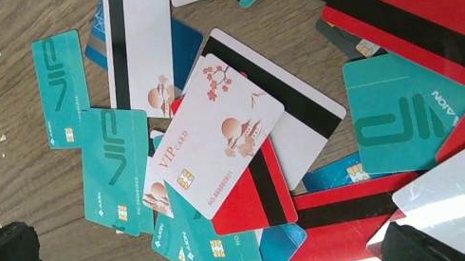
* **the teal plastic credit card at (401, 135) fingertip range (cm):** 11.6
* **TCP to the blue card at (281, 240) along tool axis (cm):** 8.4
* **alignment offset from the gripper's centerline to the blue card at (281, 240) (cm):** right 4.0 and down 8.0
